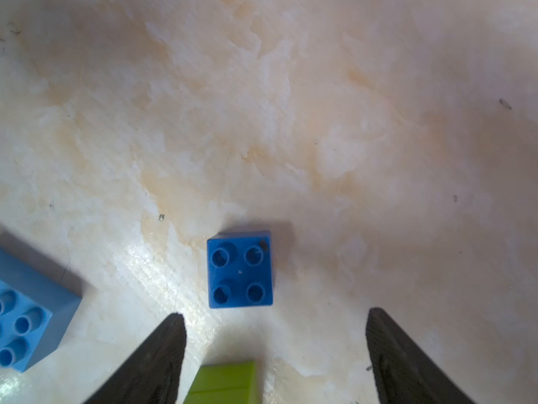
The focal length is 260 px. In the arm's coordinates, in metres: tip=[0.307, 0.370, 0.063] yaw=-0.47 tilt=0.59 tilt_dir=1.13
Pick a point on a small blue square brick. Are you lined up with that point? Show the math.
Small blue square brick: at (240, 270)
Where the gripper would land: (279, 289)
Gap right in the image ≈ -0.019 m
Gap up in the image ≈ 0.014 m
Image right, in the arm's axes = (cos(yaw), sin(yaw)) = (cos(-0.47), sin(-0.47)) = (0.892, -0.453)
Image up, in the arm's axes = (-sin(yaw), cos(yaw)) = (0.453, 0.892)
Move = gap right × image right + gap up × image up = -0.019 × (0.892, -0.453) + 0.014 × (0.453, 0.892) = (-0.011, 0.021) m
Target = tip + move = (0.307, 0.370) + (-0.011, 0.021) = (0.296, 0.391) m
Length of the move = √((-0.011)² + 0.021²) = 0.024 m
Lined up (within 0.02 m)? 0.024 ≥ 0.02, so no
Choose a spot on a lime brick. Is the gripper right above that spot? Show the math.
Lime brick: at (223, 387)
Where the gripper would land: (279, 289)
Gap right in the image ≈ -0.026 m
Gap up in the image ≈ -0.039 m
Image right, in the arm's axes = (cos(yaw), sin(yaw)) = (cos(-0.47), sin(-0.47)) = (0.892, -0.453)
Image up, in the arm's axes = (-sin(yaw), cos(yaw)) = (0.453, 0.892)
Move = gap right × image right + gap up × image up = -0.026 × (0.892, -0.453) + (-0.039) × (0.453, 0.892) = (-0.041, -0.023) m
Target = tip + move = (0.307, 0.370) + (-0.041, -0.023) = (0.266, 0.347) m
Length of the move = √((-0.041)² + (-0.023)²) = 0.047 m
Lined up (within 0.02 m)? 0.047 ≥ 0.02, so no
